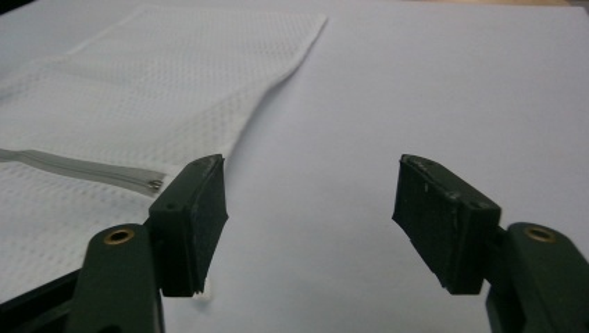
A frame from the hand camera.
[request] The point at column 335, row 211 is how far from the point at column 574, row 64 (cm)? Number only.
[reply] 24.8
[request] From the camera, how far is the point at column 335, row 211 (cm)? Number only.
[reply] 17.4
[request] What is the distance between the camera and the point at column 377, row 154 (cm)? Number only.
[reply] 20.1
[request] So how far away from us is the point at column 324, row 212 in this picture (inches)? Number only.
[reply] 6.8
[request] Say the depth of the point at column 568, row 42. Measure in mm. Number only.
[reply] 274
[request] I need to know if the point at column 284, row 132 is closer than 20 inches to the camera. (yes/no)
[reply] Yes.
